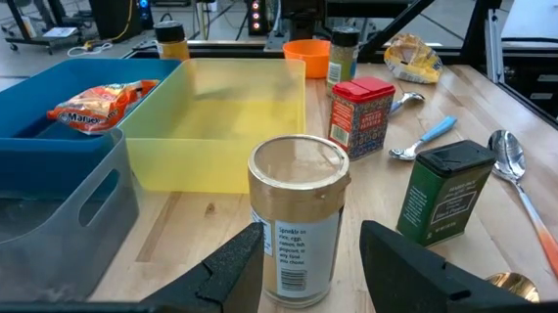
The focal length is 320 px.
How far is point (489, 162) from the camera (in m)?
0.239
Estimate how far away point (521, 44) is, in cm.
73.6
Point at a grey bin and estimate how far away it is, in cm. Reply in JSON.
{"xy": [44, 240], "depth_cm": 18.5}
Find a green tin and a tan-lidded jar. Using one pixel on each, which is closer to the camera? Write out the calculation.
Green tin: pixel (451, 170), depth ≈ 22.5 cm
Tan-lidded jar: pixel (299, 177), depth ≈ 17.4 cm
Comparison: 17.4 < 22.5
Closer to the camera: tan-lidded jar
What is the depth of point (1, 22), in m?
4.333
